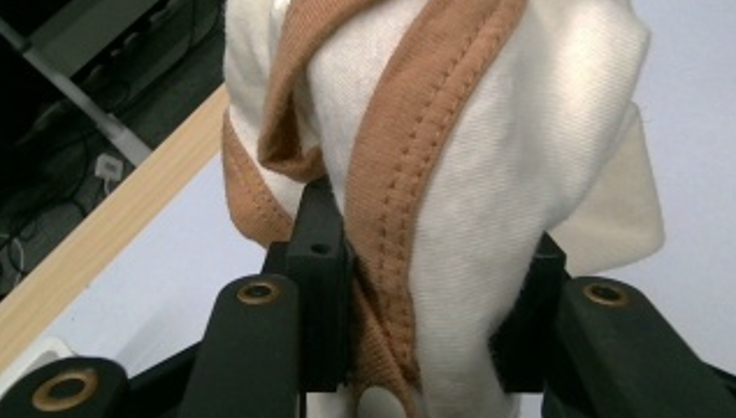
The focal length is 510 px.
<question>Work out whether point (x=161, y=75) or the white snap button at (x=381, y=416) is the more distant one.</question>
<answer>point (x=161, y=75)</answer>
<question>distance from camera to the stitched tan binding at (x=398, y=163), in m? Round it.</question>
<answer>about 0.07 m</answer>
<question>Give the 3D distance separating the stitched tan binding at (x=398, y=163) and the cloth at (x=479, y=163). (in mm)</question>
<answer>about 11 mm</answer>
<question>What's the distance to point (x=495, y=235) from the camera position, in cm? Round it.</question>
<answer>about 7 cm</answer>
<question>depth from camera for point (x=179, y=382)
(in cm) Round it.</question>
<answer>about 7 cm</answer>
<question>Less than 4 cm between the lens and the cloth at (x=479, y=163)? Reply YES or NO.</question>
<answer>NO</answer>
